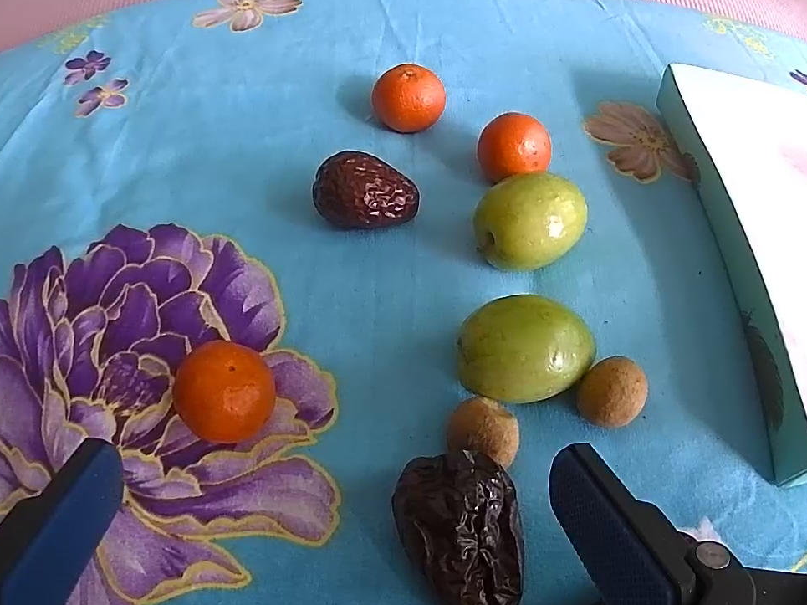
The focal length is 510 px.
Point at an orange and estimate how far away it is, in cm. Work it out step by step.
Location: (226, 391)
Opposite edges: (175, 379), (274, 407)
Span in pixels = √((274 - 175)² + (407 - 379)²) = 103 px
Real span ≈ 3.4 cm
Depth = focal length · real span / span in pixels = 510 · 3.4 / 103 = 16.8 cm
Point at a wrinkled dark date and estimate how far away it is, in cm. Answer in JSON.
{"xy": [462, 535], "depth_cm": 12.8}
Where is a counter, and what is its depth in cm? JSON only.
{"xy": [190, 120], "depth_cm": 28.3}
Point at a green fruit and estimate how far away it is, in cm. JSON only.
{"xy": [523, 346], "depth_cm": 15.4}
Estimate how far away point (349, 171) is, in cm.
20.7
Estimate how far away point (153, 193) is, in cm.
25.1
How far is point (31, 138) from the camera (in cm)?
29.6
